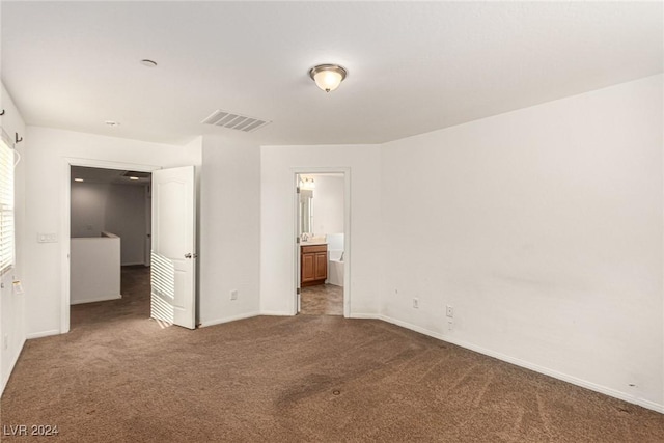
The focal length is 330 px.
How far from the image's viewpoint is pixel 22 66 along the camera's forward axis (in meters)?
2.26

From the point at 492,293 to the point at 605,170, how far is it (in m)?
1.45

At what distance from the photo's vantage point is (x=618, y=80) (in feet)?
8.11

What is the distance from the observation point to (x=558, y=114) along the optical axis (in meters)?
2.86

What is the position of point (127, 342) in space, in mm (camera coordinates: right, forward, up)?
(-2246, 3588, -1331)

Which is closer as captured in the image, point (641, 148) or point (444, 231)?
point (641, 148)

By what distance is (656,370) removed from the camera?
2.39 metres

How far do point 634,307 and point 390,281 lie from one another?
2469 millimetres

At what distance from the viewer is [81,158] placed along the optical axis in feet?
13.1

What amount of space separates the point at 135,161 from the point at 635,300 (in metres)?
5.46

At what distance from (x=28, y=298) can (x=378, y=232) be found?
4193 mm

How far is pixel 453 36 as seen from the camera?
1.88m

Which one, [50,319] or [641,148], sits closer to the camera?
[641,148]

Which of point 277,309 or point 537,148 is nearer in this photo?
point 537,148

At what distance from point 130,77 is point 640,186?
390 centimetres

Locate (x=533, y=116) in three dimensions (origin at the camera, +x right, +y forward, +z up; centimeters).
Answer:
(185, 301, 96)

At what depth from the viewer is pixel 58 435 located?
205cm

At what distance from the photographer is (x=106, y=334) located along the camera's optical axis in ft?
12.6

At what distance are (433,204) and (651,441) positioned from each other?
8.41 ft

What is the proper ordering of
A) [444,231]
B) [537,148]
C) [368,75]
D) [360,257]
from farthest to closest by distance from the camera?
[360,257] → [444,231] → [537,148] → [368,75]

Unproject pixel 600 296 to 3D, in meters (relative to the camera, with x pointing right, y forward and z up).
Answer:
(2.16, 2.64, -0.60)

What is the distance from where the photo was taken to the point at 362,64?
7.29ft

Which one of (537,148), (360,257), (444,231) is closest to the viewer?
(537,148)
